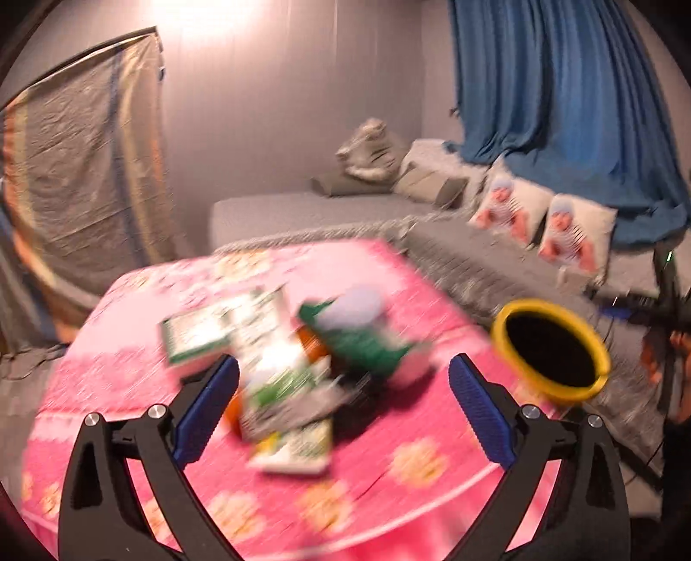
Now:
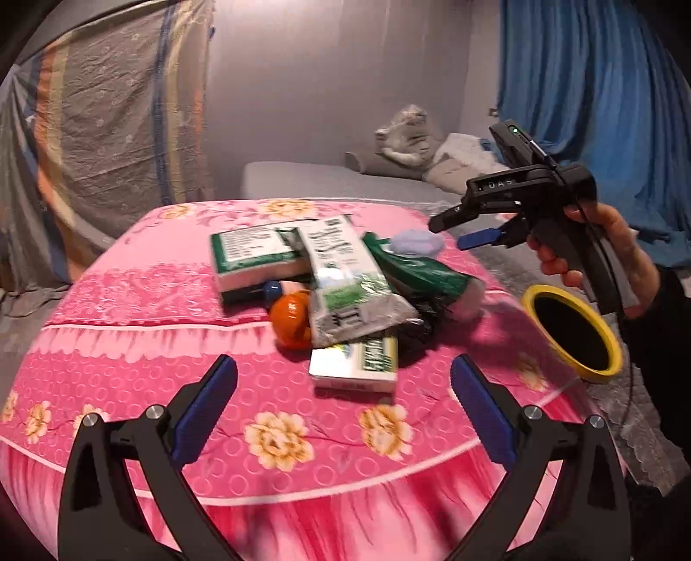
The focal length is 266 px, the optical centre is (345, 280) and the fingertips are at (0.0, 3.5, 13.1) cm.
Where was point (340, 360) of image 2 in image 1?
[278, 448]
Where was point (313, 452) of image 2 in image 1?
[263, 526]
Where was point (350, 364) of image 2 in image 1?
[287, 451]
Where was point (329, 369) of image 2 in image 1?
[268, 457]
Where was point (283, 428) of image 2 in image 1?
[237, 507]
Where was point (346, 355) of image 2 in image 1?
[283, 443]
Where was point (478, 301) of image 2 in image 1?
[425, 360]
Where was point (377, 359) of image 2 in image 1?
[310, 445]
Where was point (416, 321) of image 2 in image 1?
[348, 403]
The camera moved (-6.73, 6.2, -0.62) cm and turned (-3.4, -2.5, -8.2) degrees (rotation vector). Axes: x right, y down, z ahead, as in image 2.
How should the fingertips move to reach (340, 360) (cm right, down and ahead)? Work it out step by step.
Same point in image 1: (278, 448)
Lens distortion: too large to triangulate
Depth ≈ 20.7 cm
Right of the camera ≈ -0.4 cm
Down from the camera ≈ 6.4 cm
From the fingertips = (right, down, depth) - fingertips = (-0.4, 6.4, 20.7) - (0.0, 3.5, 13.1) = (-0.4, 2.9, 7.6) cm
If I closed now, would that point be between the fingertips? no
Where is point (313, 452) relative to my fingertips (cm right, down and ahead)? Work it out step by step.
Same point in image 1: (263, 526)
Lens distortion: too large to triangulate
Depth ≈ 16.0 cm
Right of the camera ≈ -2.3 cm
Down from the camera ≈ 12.3 cm
From the fingertips = (right, down, depth) - fingertips = (-2.3, 12.3, 16.0) - (0.0, 3.5, 13.1) = (-2.3, 8.8, 2.9) cm
If I closed now, would that point be between the fingertips? no
